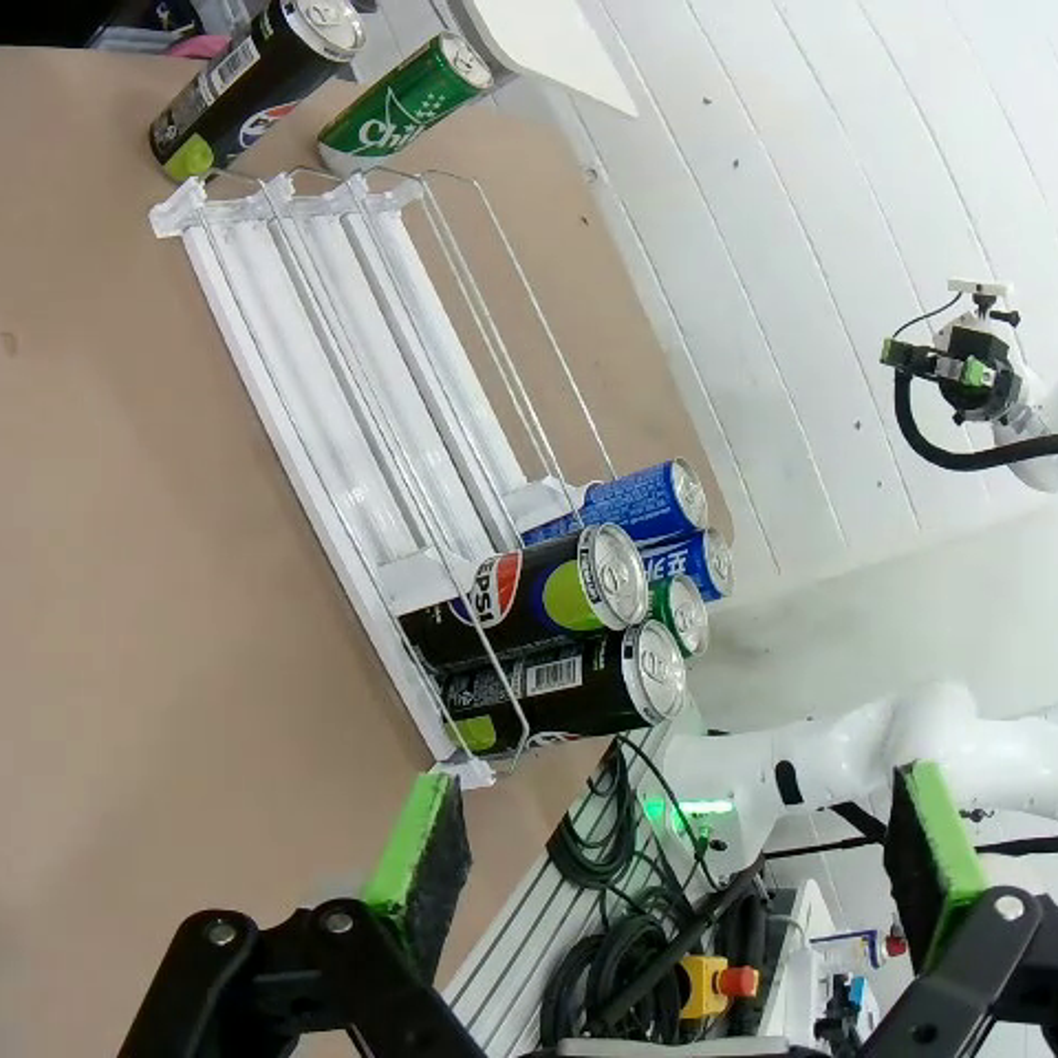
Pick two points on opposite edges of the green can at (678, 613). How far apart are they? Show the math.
True size: about 4.8 cm
Edges: (669, 578), (690, 655)
Size in the image = sqrt((690 - 669)^2 + (655 - 578)^2) = 80 px
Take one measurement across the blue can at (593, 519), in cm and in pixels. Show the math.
True size: about 13.7 cm
Edges: (522, 538), (703, 490)
Size in the image = sqrt((703 - 522)^2 + (538 - 490)^2) = 187 px
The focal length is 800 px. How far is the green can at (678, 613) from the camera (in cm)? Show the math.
Distance from the camera = focal length * true size / size in the image = 800 * 4.8 / 80 = 48.0 cm
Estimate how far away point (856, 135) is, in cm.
162.8
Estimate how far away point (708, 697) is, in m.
2.185
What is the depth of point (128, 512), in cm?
33.5
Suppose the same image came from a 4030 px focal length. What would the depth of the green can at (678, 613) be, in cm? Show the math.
Distance from the camera = focal length * true size / size in the image = 4030 * 4.8 / 80 = 241.8 cm
